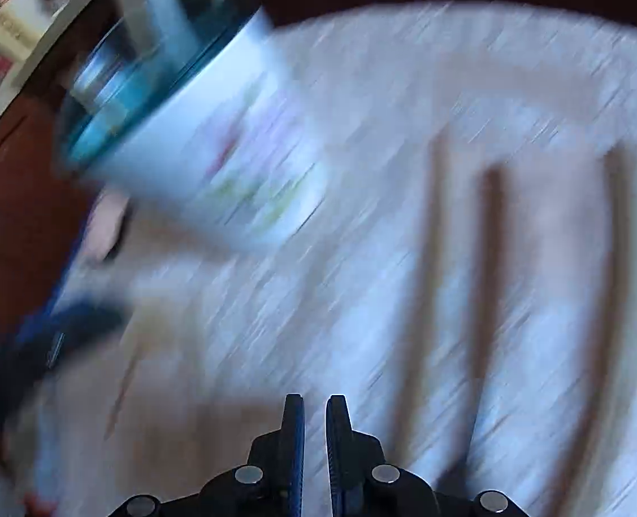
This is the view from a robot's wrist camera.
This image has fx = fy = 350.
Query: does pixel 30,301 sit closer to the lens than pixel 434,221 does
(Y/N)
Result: N
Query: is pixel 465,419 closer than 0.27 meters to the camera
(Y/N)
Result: Y
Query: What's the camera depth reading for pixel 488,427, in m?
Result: 0.108 meters
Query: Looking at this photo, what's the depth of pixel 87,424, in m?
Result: 0.188 meters
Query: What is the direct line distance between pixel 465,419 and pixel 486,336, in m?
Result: 0.033 meters
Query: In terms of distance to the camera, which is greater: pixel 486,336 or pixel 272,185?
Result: pixel 272,185
